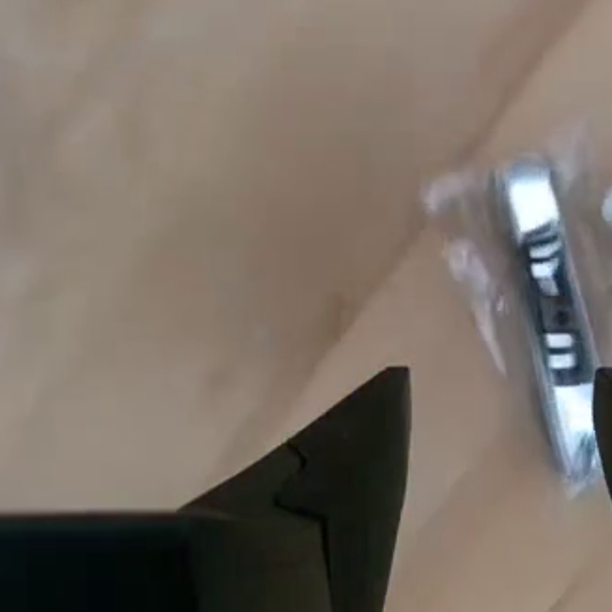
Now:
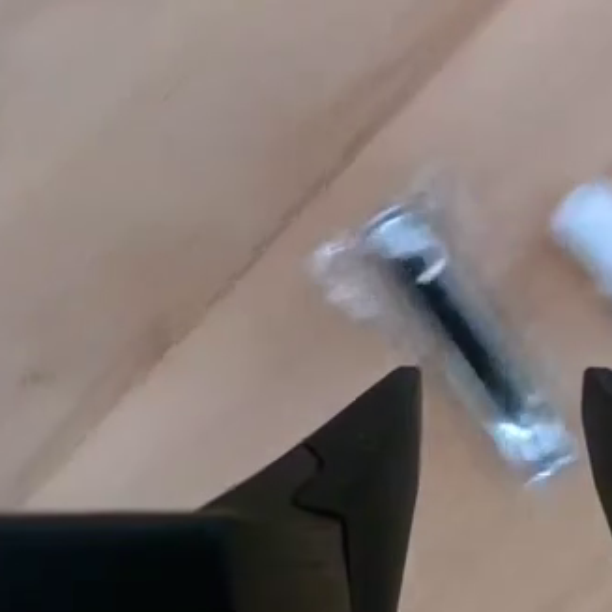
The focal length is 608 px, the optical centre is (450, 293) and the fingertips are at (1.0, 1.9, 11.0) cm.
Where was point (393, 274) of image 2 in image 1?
[516, 260]
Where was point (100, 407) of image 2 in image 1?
[286, 398]
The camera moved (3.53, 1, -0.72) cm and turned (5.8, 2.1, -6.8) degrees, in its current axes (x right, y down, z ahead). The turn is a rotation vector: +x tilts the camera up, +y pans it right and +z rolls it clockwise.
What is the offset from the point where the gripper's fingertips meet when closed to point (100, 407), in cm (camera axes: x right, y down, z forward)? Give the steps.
Same point in image 1: (286, 398)
Lens distortion: small
Without the rotation = (286, 398) rotated by (-5.8, -2.1, 6.8) degrees = (243, 442)
Parallax in x = 243 − 100 = 143 px
Pixels from centre = 243 − 450 = -207 px
Depth = (focal length × move right − pixels from centre × move ahead) / parallax = (608 × 3.53 − (-207) × (-0.72)) / 143 = (2146.24 − 149.04) / 143 = 1997.2 / 143 = 14.0 cm
Right of the camera = (x − centre x) × depth / focal length = (100 − 450) × 14.0 / 608 = -8.1 cm
Down from the camera = (y − centre y) × depth / focal length = (407 − 293) × 14.0 / 608 = 2.6 cm
From the fingertips = (right, down, depth) − fingertips = (-8.1, 2.6, 14.0) − (1.0, 1.9, 11.0) = (-9.1, 0.7, 3.0) cm
Between the fingers? no
